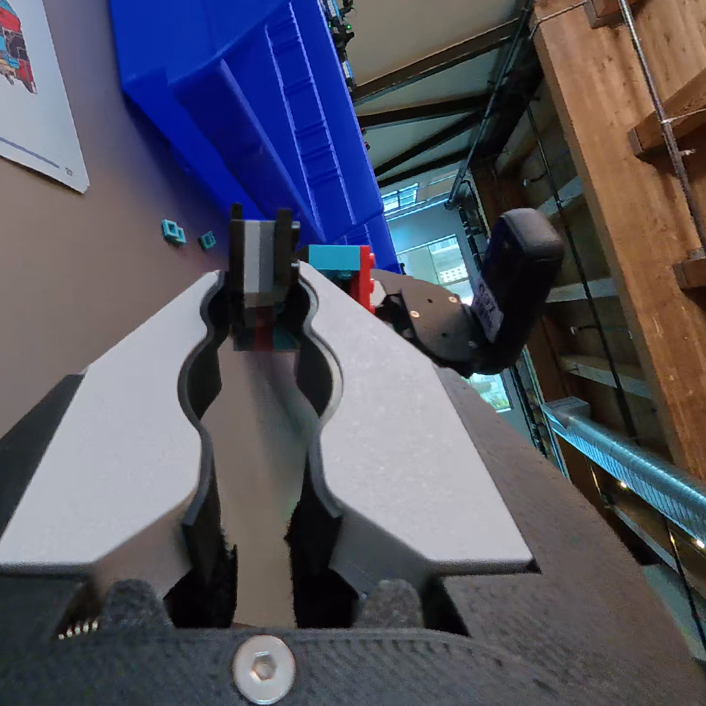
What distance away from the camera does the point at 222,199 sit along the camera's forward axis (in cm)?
31.0

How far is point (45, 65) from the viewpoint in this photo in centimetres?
16.2

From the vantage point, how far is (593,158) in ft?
16.030

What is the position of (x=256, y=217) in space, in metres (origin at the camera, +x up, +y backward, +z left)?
(0.090, -0.327, 0.066)

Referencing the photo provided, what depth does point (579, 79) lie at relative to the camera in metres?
4.855

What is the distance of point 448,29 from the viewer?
504.9 cm

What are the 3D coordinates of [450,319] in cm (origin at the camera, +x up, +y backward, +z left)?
(2.4, -36.1, -6.0)

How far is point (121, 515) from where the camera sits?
66 millimetres

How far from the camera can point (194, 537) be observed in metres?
0.070

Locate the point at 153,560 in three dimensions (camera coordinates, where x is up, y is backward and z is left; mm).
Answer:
(-27, -66, 27)

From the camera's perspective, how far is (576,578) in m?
0.070

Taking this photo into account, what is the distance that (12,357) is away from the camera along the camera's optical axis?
117 millimetres

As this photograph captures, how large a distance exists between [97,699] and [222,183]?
0.286m

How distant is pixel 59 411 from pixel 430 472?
60mm
